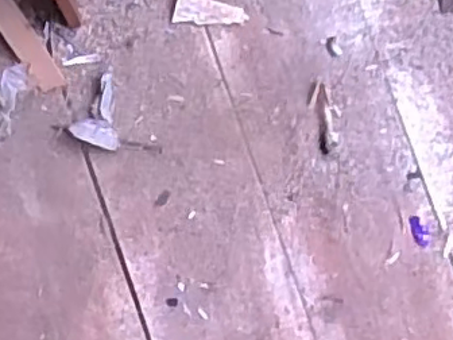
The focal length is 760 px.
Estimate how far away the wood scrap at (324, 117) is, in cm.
86.0
